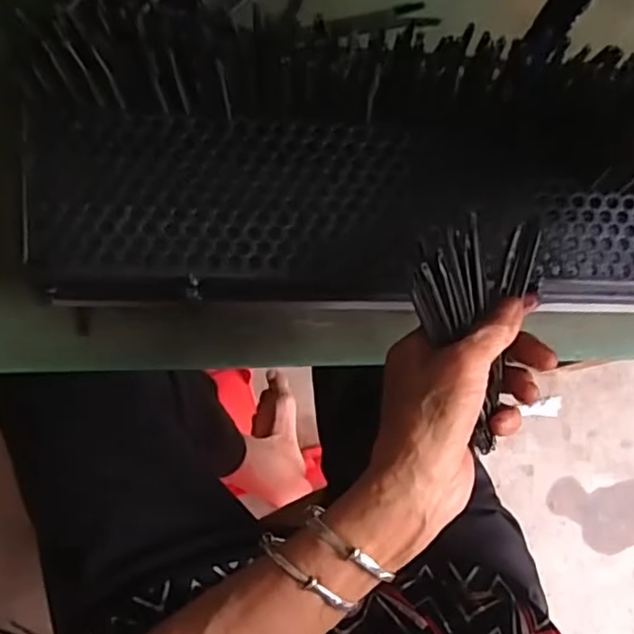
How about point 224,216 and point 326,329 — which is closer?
point 224,216

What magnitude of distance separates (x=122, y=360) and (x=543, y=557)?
3.044ft

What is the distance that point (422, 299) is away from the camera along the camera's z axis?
0.341 meters

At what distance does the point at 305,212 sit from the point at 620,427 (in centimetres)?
92.3

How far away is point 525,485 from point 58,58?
3.231 ft

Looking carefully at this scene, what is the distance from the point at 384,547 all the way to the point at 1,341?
30.6 cm

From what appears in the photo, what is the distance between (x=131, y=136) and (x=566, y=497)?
3.219ft

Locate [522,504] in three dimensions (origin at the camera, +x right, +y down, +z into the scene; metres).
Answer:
(0.380, 0.346, 1.089)

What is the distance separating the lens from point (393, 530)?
0.283m

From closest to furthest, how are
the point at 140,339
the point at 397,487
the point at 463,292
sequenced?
the point at 397,487, the point at 463,292, the point at 140,339

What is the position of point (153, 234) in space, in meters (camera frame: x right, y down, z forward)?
(-0.093, -0.042, 0.391)

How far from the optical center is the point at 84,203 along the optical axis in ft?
1.283

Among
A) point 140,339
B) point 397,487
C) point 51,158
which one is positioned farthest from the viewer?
point 140,339

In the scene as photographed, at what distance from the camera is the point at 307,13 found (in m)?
0.511

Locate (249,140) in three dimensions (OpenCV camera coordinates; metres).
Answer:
(-0.038, -0.099, 0.412)

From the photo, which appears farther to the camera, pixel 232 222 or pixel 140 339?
pixel 140 339

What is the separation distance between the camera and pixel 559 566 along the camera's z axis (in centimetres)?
106.8

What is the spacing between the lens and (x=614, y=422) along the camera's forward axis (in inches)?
43.11

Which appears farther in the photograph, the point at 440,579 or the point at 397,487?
the point at 440,579

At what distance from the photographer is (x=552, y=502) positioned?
108.7cm

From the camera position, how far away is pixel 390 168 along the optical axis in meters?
0.415

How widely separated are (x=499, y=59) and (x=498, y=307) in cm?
15.0

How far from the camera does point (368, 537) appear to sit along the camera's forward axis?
0.281 metres
